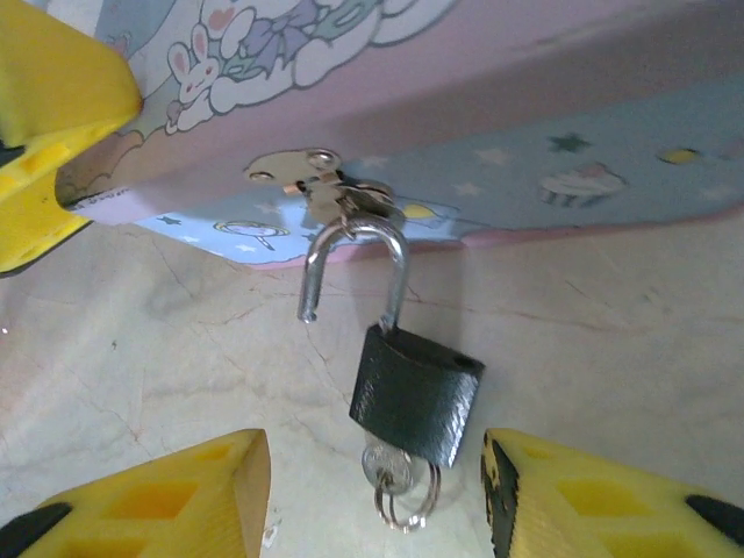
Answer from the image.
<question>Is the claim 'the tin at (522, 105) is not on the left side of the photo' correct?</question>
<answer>Yes.</answer>
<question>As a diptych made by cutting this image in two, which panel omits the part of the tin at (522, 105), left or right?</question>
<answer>Left.</answer>
